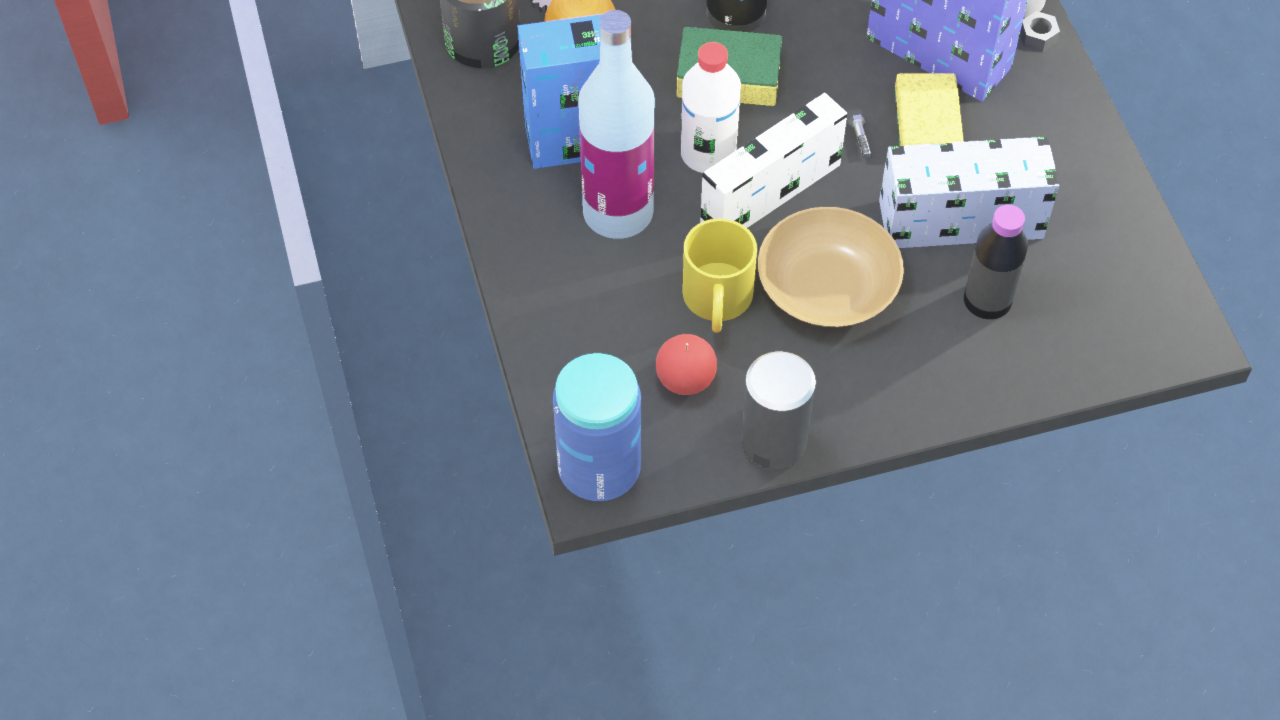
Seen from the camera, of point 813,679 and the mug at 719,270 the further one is point 813,679.
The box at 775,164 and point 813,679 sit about 0.9 m from each other.
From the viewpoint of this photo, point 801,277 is 2.1 m away.
